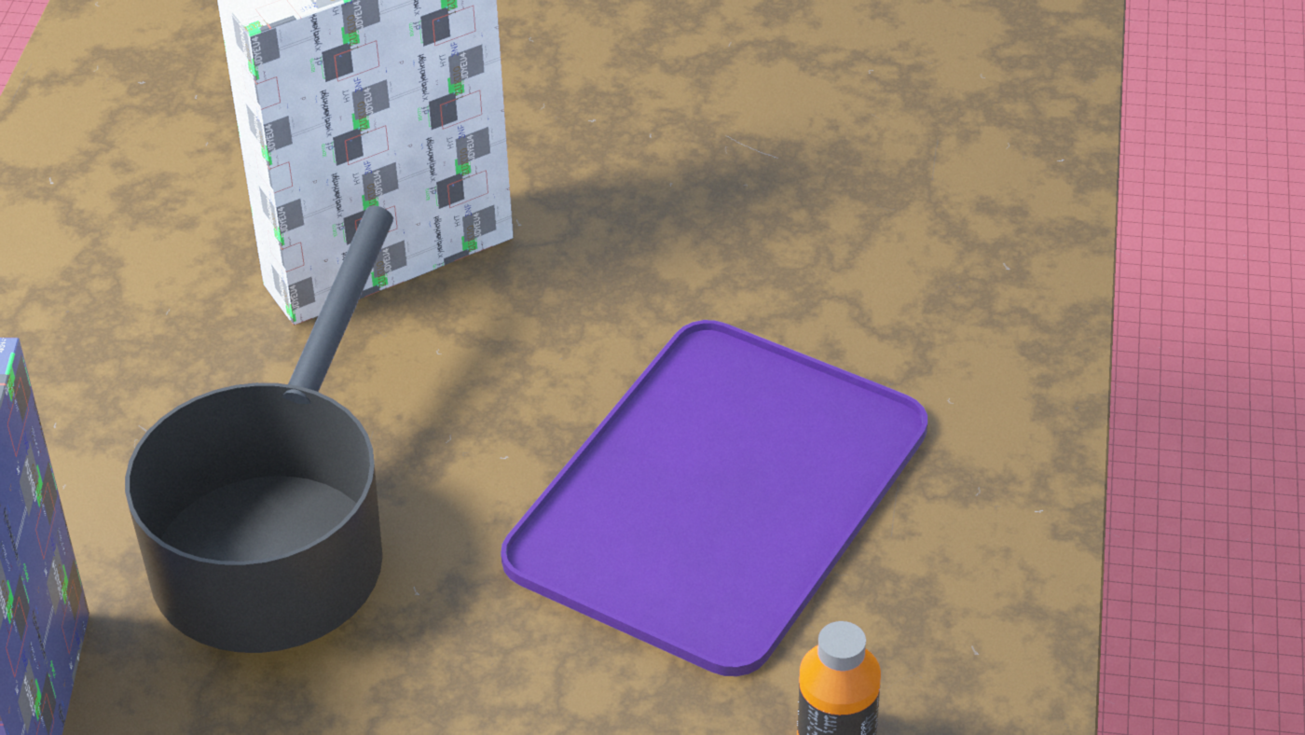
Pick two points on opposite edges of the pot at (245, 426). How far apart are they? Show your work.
Actual size ≈ 14.6 cm
Edge pixels: (154, 424), (364, 430)
Apparent size = √((364 - 154)² + (430 - 424)²) = 210 px
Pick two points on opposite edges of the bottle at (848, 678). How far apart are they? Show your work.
Actual size ≈ 5.1 cm
Edge pixels: (800, 677), (880, 680)
Apparent size = √((880 - 800)² + (680 - 677)²) = 80 px
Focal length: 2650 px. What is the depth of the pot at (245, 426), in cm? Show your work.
Depth = focal length × actual size / apparent size = 2650 × 14.6 / 210 = 184.2 cm
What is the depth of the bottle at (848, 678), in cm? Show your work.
Depth = focal length × actual size / apparent size = 2650 × 5.1 / 80 = 168.9 cm
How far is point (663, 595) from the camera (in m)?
1.84
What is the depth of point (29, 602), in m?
1.68
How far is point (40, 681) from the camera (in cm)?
171.2
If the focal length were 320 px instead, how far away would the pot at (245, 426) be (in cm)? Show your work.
Depth = focal length × actual size / apparent size = 320 × 14.6 / 210 = 22.2 cm
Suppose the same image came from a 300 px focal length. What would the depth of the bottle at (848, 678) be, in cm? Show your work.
Depth = focal length × actual size / apparent size = 300 × 5.1 / 80 = 19.1 cm
